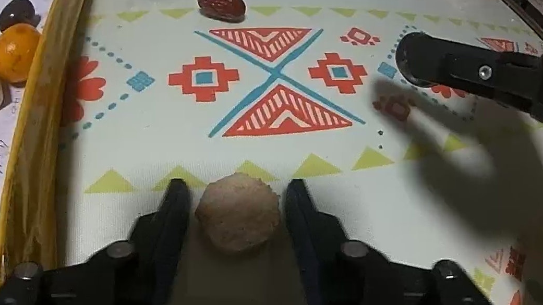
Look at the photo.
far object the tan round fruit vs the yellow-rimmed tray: yellow-rimmed tray
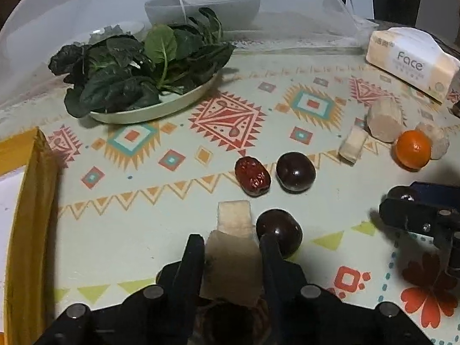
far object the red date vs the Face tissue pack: Face tissue pack
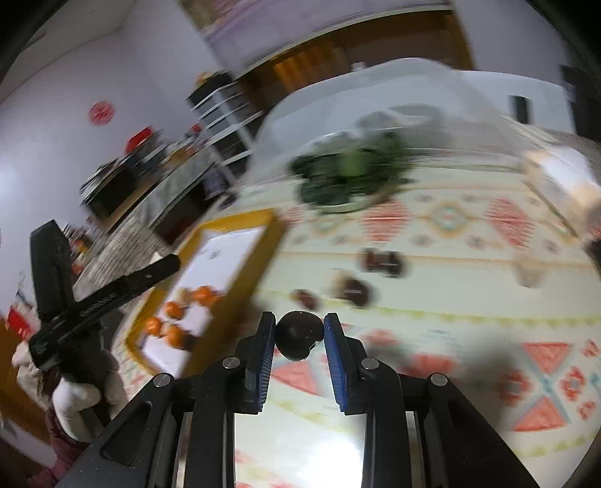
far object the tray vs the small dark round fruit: tray
